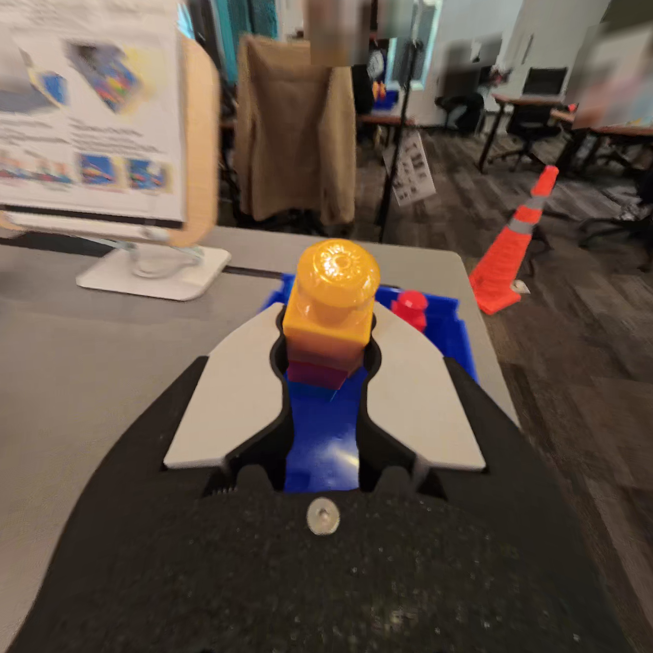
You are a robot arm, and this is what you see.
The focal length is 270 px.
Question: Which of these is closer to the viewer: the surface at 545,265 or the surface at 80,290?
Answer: surface at 80,290

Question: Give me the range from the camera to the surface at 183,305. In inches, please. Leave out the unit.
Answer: 17.6

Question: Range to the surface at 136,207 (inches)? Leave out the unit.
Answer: 14.1

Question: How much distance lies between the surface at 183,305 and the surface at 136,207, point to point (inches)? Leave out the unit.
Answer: 5.9

